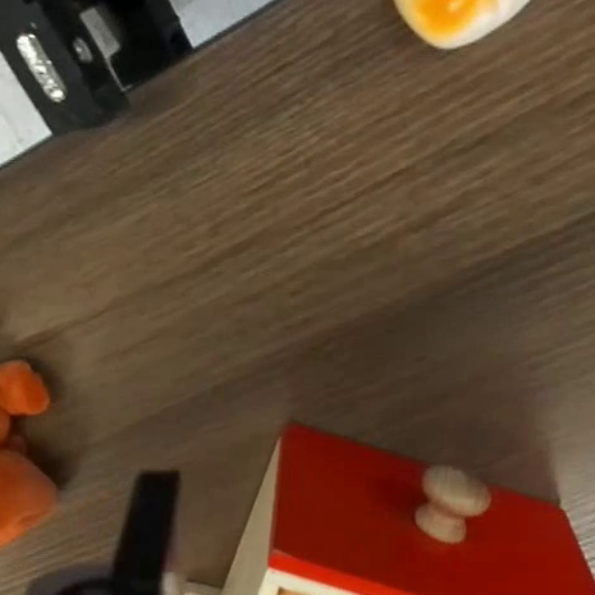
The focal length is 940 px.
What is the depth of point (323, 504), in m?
0.313
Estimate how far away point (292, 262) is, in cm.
32.7
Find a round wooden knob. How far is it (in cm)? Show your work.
Pixel: (456, 495)
Edge pixels: (433, 536), (465, 472)
Size in pixels = sqrt((465 - 433)**2 + (536 - 472)**2) = 72 px
True size ~ 2.4 cm
Distance = focal length * true size / size in pixels = 940 * 2.4 / 72 = 31.3 cm
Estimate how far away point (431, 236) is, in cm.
31.7
